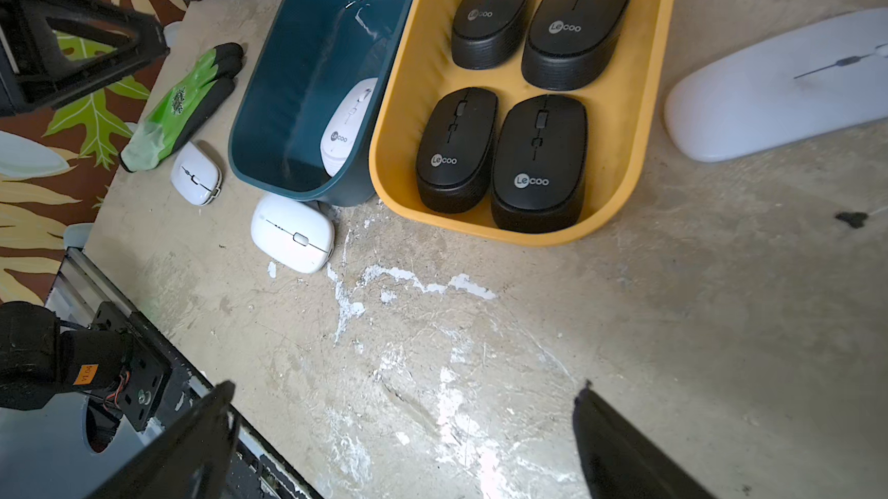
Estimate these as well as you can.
Q1. Always grabbing the leftmost remaining item in view, which of the glossy white mouse at column 338, row 140 or the matte white mouse at column 805, row 84 gets picked second?
1: the matte white mouse 2: the glossy white mouse
A1. 1

Q2. Suppose the glossy white mouse at column 338, row 140 and the matte white mouse at column 805, row 84 swapped spots. In the image, which side of the glossy white mouse at column 338, row 140 would the matte white mouse at column 805, row 84 then be on: left or right?
1: right 2: left
A2. 2

Q3. Which of the glossy white mouse at column 338, row 140 or the matte white mouse at column 805, row 84 could a straight wire from the camera reach using the shorter length?
1: the glossy white mouse 2: the matte white mouse
A3. 2

